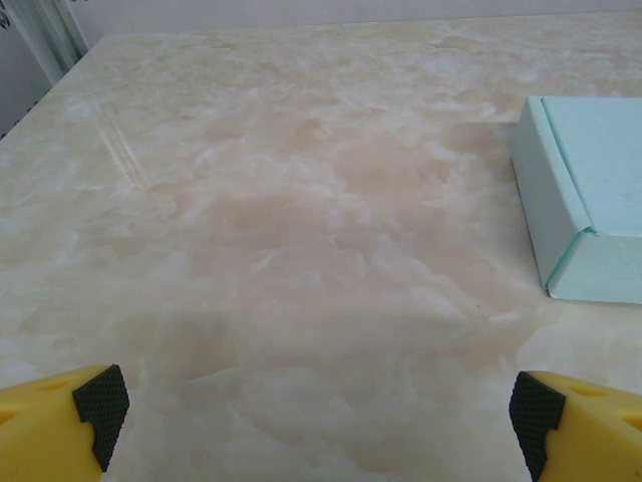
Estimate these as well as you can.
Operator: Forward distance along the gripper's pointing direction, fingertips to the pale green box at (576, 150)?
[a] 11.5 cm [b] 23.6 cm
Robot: a
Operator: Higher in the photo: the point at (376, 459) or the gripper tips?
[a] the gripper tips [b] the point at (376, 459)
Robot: a
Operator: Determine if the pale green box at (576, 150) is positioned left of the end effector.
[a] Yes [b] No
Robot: b
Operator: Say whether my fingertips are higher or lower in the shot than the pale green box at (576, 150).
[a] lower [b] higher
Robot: a
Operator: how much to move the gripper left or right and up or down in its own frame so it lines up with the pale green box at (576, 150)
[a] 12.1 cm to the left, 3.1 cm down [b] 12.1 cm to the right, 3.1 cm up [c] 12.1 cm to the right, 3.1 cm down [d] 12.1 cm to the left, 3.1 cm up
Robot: b
